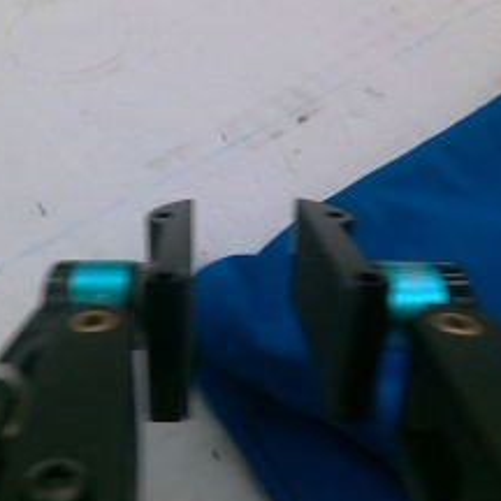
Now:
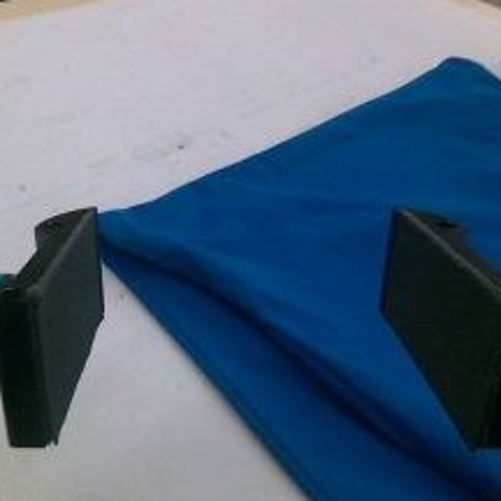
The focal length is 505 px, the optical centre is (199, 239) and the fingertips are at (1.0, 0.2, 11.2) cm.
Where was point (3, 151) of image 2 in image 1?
[13, 136]
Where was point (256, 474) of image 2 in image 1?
out of view
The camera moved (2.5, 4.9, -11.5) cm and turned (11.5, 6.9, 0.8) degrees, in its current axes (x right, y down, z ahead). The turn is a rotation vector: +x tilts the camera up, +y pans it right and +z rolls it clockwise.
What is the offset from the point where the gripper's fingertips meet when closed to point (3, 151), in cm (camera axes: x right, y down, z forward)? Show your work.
In image 1: (13, 136)
Lens distortion: small
With the camera's turn undone = (13, 136) rotated by (-11.5, -6.9, -0.8) degrees = (-56, 239)
Disparity in y = 239 - 151 = 88 px
Pixels from centre = 239 - 239 = 0 px
Depth = (focal length * move down - pixels from centre * move ahead) / disparity = (505 * 4.9 - 0 * (-11.5)) / 88 = (2474.5 - 0) / 88 = 2474.5 / 88 = 28.1 cm
Right of the camera = (x - centre x) * depth / focal length = (3 - 199) * 28.1 / 505 = -10.9 cm
Down from the camera = (y - centre y) * depth / focal length = (151 - 239) * 28.1 / 505 = -4.9 cm
Offset = (right, down, depth) - fingertips = (-10.9, -4.9, 28.1) - (1.0, 0.2, 11.2) = (-11.9, -5.1, 16.9) cm
If I closed now, would that point be between the fingertips? no
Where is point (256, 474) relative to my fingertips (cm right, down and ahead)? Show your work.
In image 1: out of view, so can't triangulate
Depth ≈ 17.5 cm
Right of the camera = (x - centre x) * depth / focal length = (256 - 199) * 17.5 / 505 = 2.0 cm
Down from the camera = (y - centre y) * depth / focal length = (474 - 239) * 17.5 / 505 = 8.1 cm
Offset = (right, down, depth) - fingertips = (2.0, 8.1, 17.5) - (1.0, 0.2, 11.2) = (1.0, 7.9, 6.3) cm
If I closed now, would that point be between the fingertips? no
